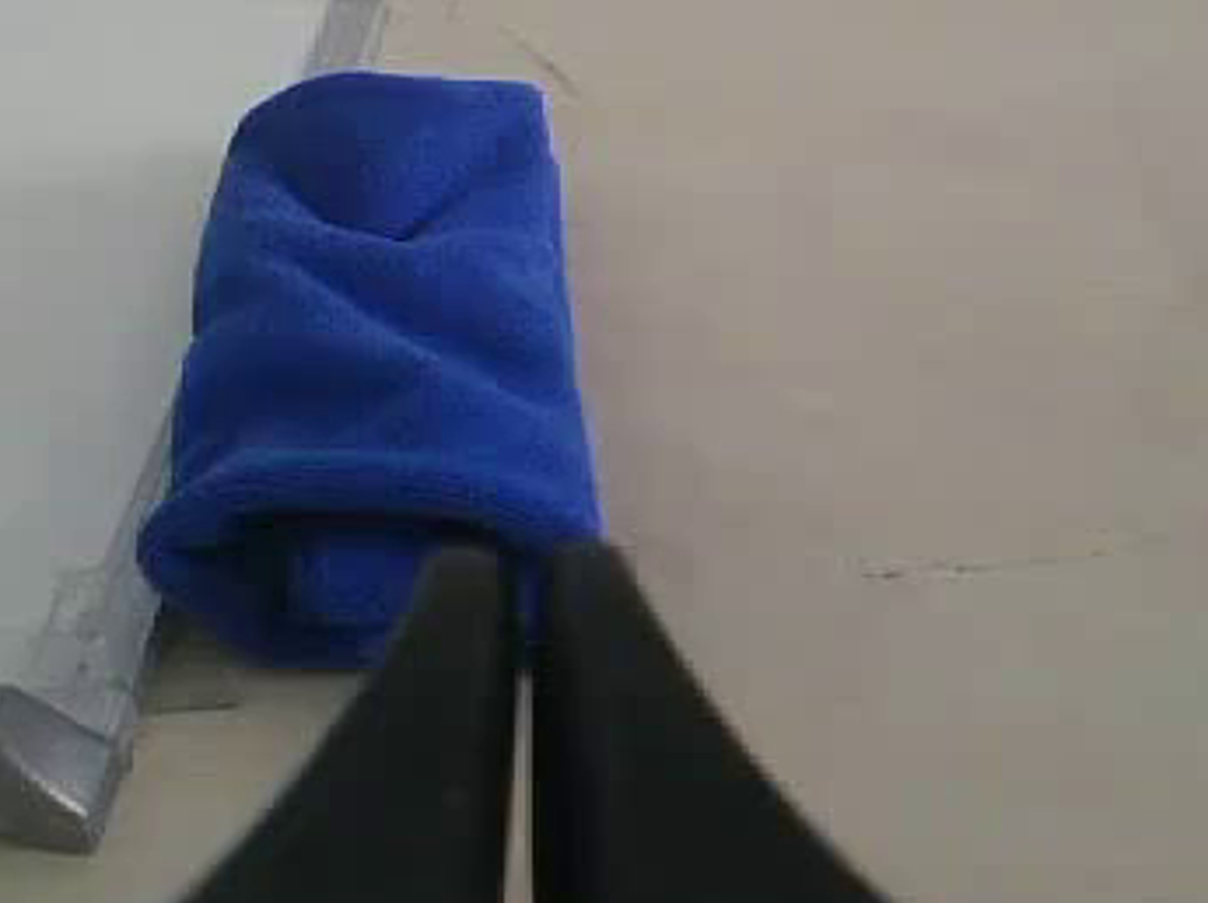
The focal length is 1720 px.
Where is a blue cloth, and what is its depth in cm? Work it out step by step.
Position in the image: (383, 355)
Opposite edges: (181, 390), (574, 342)
Apparent span = √((574 − 181)² + (390 − 342)²) = 396 px
Real span ≈ 7.9 cm
Distance from the camera = focal length × real span / apparent span = 1720 × 7.9 / 396 = 34.3 cm
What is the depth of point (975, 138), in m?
0.469
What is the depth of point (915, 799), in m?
0.308
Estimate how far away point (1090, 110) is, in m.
0.481
